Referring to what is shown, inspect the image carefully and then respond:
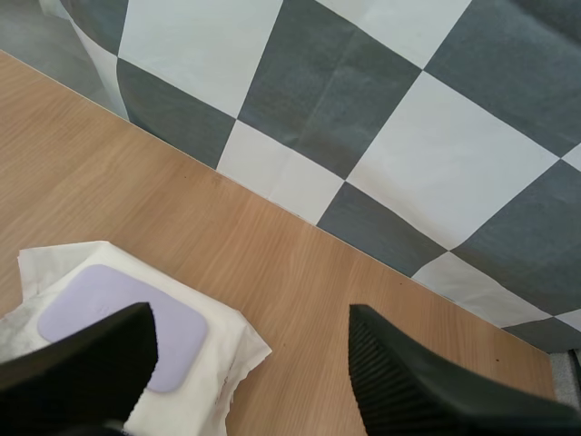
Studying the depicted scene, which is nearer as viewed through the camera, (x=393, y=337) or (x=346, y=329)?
(x=393, y=337)

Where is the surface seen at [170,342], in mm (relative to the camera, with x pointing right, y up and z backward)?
(-94, -93, -269)

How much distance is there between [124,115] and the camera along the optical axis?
471 millimetres

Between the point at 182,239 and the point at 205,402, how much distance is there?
0.192 metres

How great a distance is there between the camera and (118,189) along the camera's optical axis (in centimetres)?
40.6

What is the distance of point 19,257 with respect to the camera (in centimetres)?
29.1

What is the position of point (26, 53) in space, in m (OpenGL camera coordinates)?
(-0.359, 0.228, -0.471)

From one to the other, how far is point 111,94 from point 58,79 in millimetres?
92

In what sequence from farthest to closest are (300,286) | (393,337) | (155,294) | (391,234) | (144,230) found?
(391,234)
(300,286)
(144,230)
(155,294)
(393,337)

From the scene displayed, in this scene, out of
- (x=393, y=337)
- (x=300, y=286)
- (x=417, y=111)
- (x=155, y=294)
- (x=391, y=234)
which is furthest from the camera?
(x=391, y=234)

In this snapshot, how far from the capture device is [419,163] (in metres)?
0.387

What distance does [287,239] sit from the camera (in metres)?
0.456

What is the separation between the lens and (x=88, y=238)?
362mm

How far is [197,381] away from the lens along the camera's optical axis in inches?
10.42

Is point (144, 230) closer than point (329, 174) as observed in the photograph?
Yes

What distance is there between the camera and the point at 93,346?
0.081 metres

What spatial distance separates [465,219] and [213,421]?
0.330m

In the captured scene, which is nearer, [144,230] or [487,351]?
[144,230]

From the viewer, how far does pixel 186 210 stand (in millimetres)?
425

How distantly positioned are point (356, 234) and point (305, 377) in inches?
7.85

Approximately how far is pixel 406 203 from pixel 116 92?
39.4 cm

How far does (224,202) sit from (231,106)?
0.387ft

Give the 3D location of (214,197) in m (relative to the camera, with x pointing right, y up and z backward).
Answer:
(-0.100, 0.031, -0.450)
